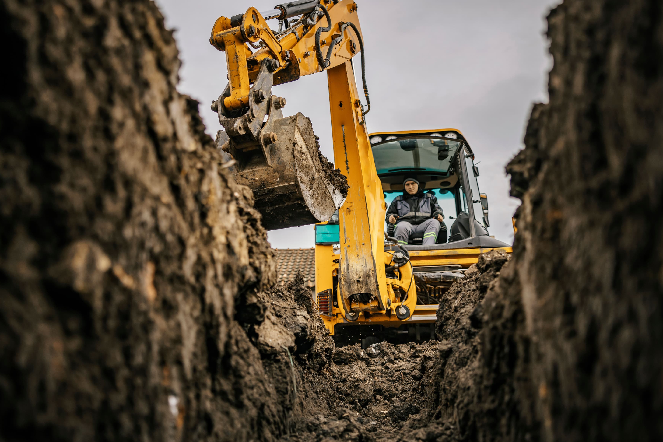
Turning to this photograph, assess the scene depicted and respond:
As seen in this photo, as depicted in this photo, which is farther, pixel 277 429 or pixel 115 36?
pixel 277 429

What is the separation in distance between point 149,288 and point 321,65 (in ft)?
11.6

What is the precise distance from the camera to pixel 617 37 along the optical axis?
2.88 feet

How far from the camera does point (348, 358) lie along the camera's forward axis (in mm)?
4077

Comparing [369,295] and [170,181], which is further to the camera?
[369,295]

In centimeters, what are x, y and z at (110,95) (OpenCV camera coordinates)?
(-48, -27, 103)

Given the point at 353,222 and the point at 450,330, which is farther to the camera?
the point at 353,222

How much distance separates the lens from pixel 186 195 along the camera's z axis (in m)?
1.31

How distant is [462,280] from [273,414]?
1.87 m

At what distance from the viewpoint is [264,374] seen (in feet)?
6.39

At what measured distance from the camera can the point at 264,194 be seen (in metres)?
3.19

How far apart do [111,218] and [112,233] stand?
3 centimetres

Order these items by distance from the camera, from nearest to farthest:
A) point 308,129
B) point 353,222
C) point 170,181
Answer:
1. point 170,181
2. point 308,129
3. point 353,222

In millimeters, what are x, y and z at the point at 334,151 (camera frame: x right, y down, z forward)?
(27, -703, 4775)

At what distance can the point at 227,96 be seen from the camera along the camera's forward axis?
129 inches

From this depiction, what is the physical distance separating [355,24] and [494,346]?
4.20 m

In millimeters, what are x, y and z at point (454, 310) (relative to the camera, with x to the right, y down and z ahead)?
(797, 582, 3063)

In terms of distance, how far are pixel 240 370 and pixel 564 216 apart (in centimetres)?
115

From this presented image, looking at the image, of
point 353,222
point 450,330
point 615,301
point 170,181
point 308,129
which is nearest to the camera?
point 615,301

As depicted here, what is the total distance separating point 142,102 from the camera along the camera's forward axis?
1136mm

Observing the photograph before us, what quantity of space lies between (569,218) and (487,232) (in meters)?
6.06

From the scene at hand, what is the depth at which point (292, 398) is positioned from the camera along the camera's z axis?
7.12 ft

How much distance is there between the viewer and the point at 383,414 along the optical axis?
285 centimetres
